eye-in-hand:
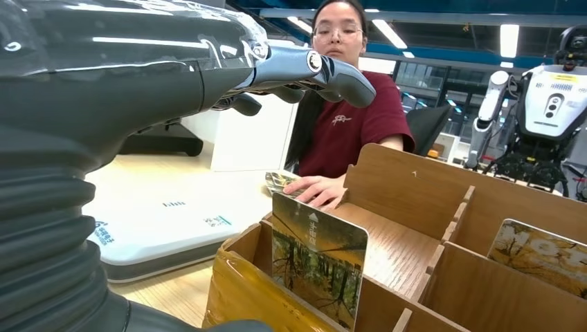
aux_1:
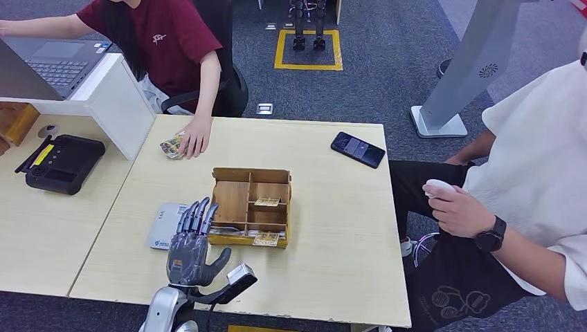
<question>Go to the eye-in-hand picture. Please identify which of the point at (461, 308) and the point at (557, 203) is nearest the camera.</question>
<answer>The point at (461, 308).</answer>
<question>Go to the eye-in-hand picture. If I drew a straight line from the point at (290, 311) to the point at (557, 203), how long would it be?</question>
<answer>19.7 centimetres.</answer>
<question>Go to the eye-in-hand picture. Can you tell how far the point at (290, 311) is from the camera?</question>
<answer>14.2 centimetres.</answer>
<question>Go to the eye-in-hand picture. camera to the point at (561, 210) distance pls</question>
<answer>20.1 centimetres.</answer>
